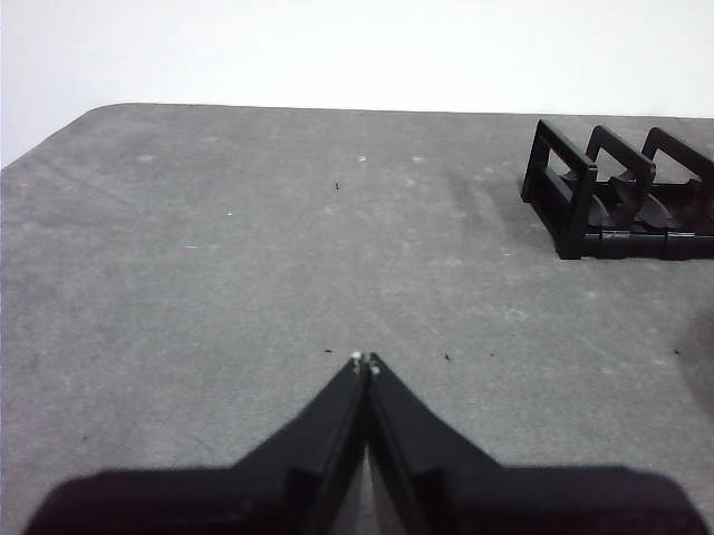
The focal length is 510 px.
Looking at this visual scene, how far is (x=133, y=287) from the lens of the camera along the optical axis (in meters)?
0.354

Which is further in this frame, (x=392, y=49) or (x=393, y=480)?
(x=392, y=49)

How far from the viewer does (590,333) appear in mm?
331

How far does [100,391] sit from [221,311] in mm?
86

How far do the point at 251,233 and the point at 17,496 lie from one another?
0.243 meters

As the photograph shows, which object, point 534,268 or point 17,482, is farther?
point 534,268

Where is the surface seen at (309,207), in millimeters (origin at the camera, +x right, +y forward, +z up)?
(-51, 464, 56)

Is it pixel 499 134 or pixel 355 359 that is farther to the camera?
pixel 499 134

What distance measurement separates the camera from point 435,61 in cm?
70.6

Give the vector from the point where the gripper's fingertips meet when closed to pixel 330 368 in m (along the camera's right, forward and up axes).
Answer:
(-0.020, 0.163, -0.032)

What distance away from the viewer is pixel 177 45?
67.7 cm

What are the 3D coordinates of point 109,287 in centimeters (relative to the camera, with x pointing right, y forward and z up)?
(-17.7, 35.3, -1.3)

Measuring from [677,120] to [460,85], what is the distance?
1.101 ft

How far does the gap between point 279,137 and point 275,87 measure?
0.134 metres

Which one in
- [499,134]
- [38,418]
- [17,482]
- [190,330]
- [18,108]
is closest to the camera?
[17,482]

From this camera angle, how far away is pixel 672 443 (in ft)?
0.857

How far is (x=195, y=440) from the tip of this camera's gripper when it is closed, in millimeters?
157

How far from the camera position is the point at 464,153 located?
1.956 feet

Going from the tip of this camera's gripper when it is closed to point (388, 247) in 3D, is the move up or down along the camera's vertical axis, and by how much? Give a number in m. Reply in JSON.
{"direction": "up", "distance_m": 0.043}

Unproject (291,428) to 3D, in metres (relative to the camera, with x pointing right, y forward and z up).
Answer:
(-0.013, 0.091, -0.029)

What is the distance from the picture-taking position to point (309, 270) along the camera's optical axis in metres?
0.380

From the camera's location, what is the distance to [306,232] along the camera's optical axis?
426mm

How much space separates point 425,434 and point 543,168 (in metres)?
0.427

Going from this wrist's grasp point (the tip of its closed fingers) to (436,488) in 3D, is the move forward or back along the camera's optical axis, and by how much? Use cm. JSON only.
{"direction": "back", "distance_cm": 7.3}

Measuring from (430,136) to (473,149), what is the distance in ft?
0.208

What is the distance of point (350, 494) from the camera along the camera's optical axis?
0.107 m

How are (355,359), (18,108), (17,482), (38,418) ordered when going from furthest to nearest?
(18,108) → (38,418) → (17,482) → (355,359)
